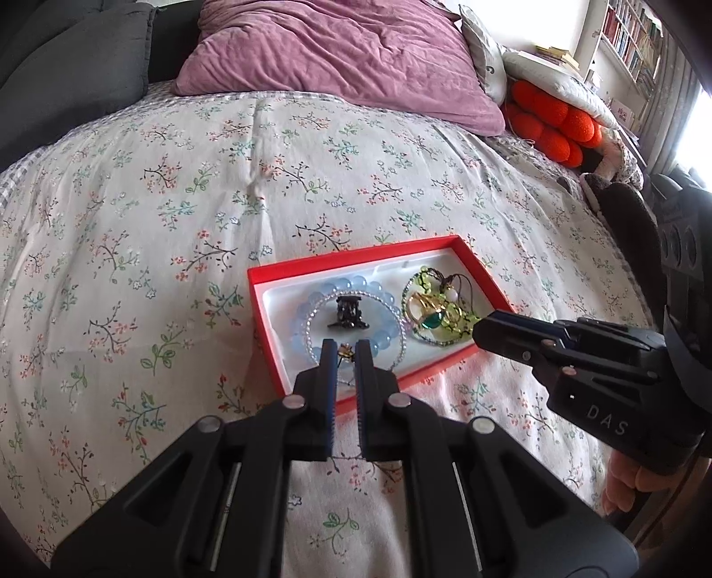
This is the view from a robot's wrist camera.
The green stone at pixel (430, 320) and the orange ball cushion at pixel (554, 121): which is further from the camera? orange ball cushion
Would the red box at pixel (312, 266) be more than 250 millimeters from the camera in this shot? Nope.
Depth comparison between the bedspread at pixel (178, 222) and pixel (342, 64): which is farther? pixel (342, 64)
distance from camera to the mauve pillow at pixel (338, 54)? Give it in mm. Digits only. 431
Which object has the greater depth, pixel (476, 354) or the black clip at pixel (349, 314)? pixel (476, 354)
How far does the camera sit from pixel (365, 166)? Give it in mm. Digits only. 326
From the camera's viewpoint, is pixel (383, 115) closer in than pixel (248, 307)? Nope.
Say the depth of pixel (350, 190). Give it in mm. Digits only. 305
